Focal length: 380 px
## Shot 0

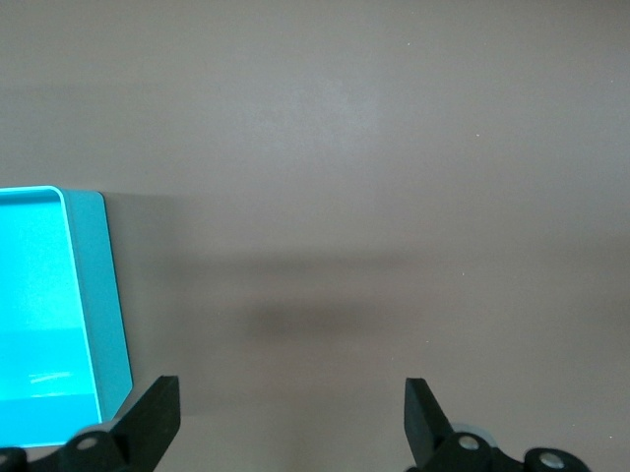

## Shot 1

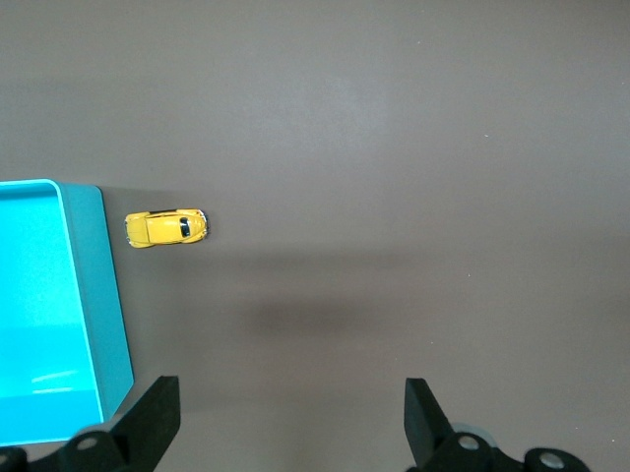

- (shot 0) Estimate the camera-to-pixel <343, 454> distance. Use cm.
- about 59.8 centimeters
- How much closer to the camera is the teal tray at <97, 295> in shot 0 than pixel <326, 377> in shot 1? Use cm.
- 8.5 centimeters
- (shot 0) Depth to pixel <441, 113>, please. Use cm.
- about 51.3 centimeters
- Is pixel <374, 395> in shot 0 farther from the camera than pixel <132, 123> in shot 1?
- yes
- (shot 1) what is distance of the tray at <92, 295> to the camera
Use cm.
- about 46.4 centimeters
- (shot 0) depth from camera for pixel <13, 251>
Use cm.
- about 53.5 centimeters
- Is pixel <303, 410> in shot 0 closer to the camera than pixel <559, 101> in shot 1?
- no
